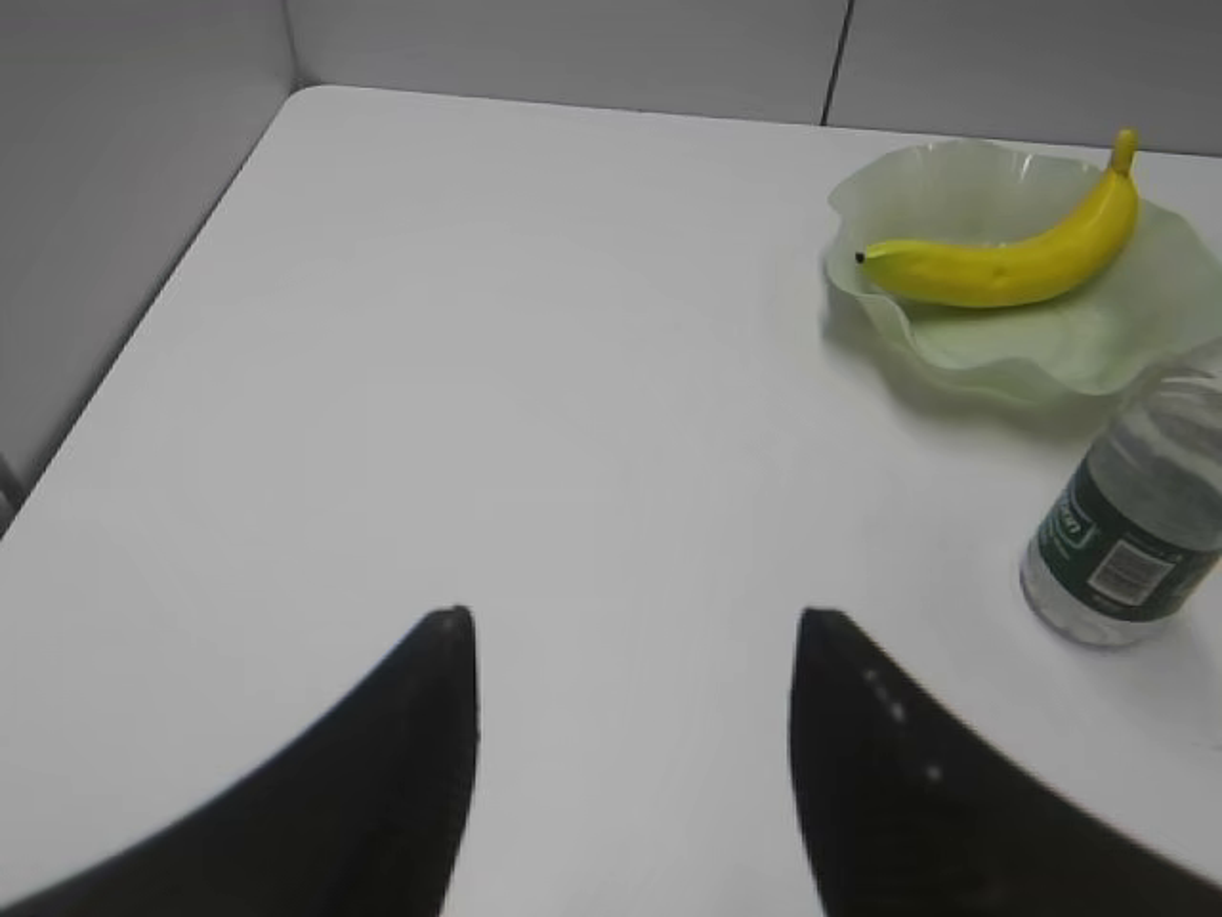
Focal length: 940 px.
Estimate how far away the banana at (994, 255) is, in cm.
55.8
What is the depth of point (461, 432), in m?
0.470
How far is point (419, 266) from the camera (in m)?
0.560
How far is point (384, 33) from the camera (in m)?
0.676
